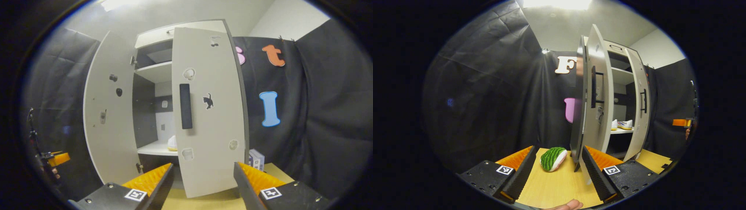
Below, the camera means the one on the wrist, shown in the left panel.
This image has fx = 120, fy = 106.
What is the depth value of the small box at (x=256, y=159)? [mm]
443
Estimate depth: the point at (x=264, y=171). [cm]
60.8
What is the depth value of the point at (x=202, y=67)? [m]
0.415
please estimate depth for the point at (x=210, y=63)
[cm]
42.5
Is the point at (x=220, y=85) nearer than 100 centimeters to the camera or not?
Yes.
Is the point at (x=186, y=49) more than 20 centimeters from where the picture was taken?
Yes.
